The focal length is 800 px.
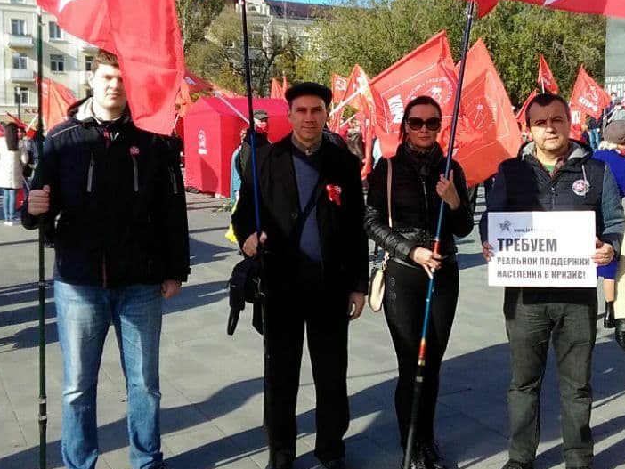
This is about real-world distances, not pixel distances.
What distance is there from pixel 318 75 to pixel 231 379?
32907 mm

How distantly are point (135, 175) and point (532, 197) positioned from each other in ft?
6.37

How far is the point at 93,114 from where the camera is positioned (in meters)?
3.91

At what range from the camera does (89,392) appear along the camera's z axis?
13.4 feet

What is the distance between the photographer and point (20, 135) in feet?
51.2

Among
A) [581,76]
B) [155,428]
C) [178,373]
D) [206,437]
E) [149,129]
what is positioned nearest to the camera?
[149,129]

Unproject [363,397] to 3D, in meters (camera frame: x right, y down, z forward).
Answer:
(0.36, 1.12, 5.60)

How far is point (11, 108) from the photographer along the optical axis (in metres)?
78.2

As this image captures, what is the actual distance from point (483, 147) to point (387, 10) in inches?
1081

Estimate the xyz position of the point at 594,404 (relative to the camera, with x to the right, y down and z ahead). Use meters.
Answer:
(1.87, 1.13, 5.26)

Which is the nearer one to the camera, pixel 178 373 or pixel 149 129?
pixel 149 129

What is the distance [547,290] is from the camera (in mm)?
3963

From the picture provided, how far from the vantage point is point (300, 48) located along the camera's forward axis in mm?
48214

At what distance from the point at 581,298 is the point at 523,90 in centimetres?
3188

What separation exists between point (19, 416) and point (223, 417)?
4.42 feet

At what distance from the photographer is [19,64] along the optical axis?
78.9m

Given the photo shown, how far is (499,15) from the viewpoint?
33.7 m

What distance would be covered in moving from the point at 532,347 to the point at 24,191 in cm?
1462

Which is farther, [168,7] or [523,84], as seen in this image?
[523,84]

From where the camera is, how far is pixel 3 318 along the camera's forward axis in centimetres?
845

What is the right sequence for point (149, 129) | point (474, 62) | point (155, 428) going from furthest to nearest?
point (474, 62) > point (155, 428) > point (149, 129)

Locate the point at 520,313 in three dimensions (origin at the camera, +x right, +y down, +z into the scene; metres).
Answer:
(1.05, 0.40, 4.02)

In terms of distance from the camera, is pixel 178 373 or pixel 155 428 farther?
pixel 178 373
